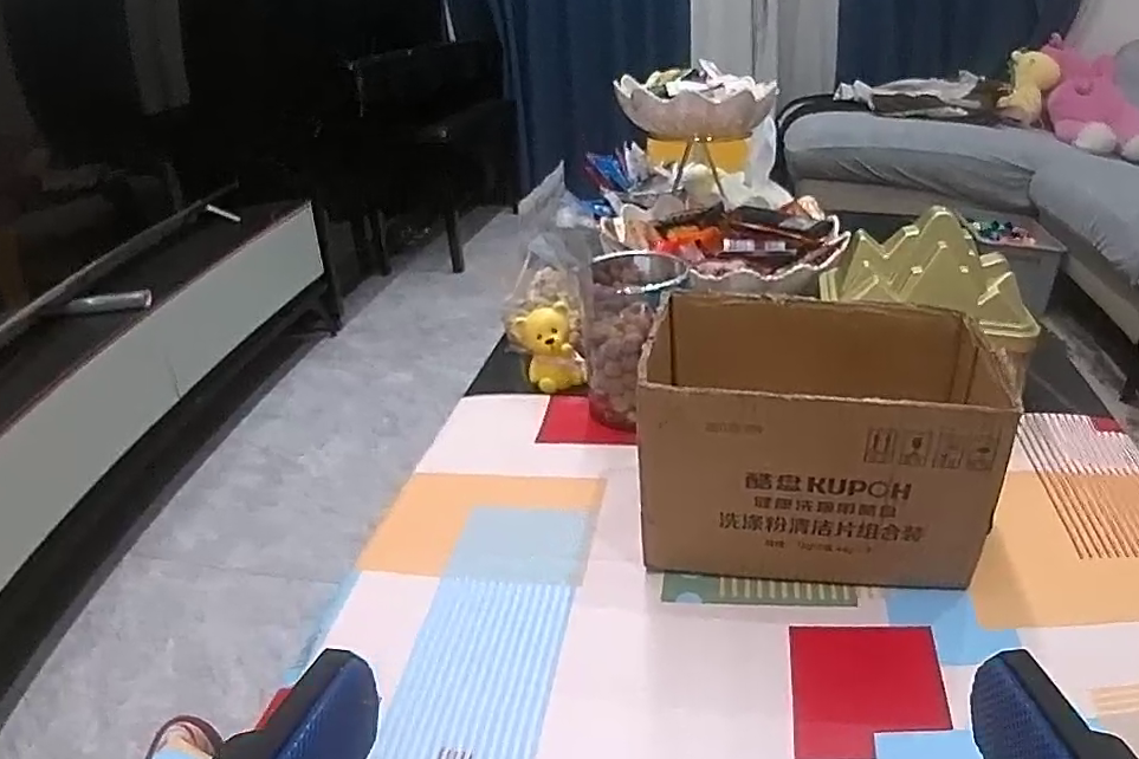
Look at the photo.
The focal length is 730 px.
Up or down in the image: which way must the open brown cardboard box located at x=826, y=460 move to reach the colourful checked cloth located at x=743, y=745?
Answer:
down
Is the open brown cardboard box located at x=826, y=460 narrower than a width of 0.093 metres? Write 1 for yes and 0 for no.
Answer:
0
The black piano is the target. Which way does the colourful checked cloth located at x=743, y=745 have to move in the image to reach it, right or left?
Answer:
left
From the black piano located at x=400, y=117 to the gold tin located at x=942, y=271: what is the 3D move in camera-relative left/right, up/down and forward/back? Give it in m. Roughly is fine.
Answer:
1.03 right; 0.80 down; 1.24 back
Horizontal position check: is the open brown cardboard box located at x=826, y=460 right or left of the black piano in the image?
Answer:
right
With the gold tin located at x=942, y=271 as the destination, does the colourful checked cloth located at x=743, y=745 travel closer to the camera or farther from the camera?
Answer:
farther
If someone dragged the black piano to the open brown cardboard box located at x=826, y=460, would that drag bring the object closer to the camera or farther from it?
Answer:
closer
